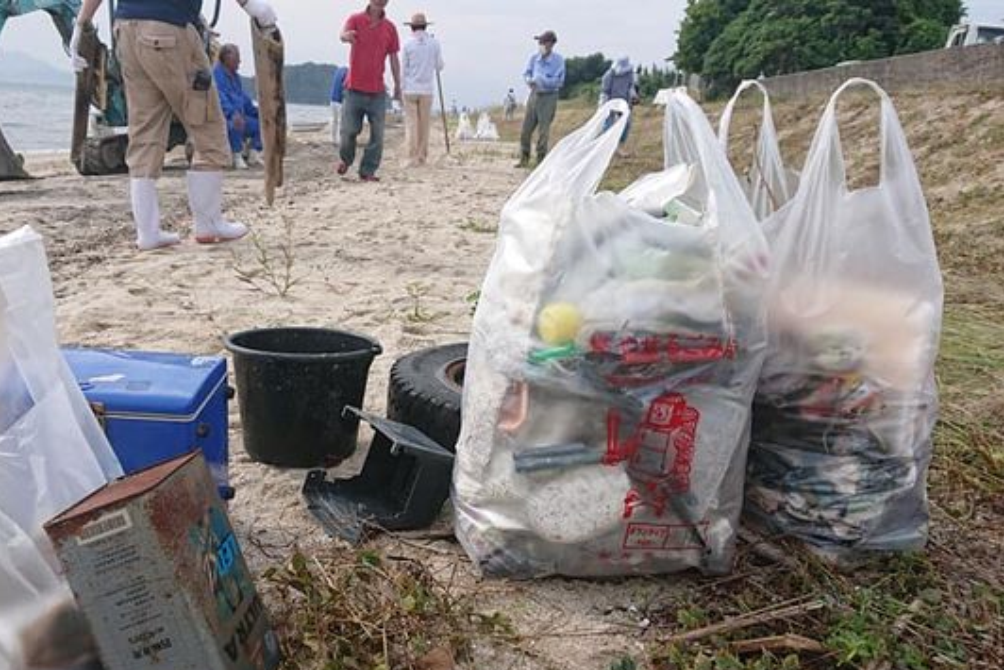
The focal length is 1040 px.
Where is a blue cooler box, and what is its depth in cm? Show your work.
Pixel: (159, 406)
Edges: (63, 351), (229, 442)
Size in pixels = √((229 − 63)² + (442 − 351)²) = 189 px
Actual size ≈ 29.1 cm
Distance from the camera = focal length × actual size ÷ size in pixels = 1040 × 29.1 ÷ 189 = 160.1 cm
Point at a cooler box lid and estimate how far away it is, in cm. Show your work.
Pixel: (146, 380)
Edges: (74, 374), (219, 385)
Size in pixels = √((219 − 74)² + (385 − 374)²) = 145 px
Actual size ≈ 22.9 cm
Distance from the camera = focal length × actual size ÷ size in pixels = 1040 × 22.9 ÷ 145 = 164.2 cm
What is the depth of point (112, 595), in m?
1.167
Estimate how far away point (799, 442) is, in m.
1.599
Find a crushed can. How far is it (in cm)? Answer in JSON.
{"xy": [170, 606], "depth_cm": 117.2}
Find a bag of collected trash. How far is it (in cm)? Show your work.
Pixel: (848, 355)
Edges: (836, 559), (863, 80)
Size in pixels = √((863 − 836)² + (559 − 80)²) = 480 px
Actual size ≈ 72.1 cm
Distance from the camera = focal length × actual size ÷ size in pixels = 1040 × 72.1 ÷ 480 = 156.2 cm
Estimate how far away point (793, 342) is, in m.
1.579
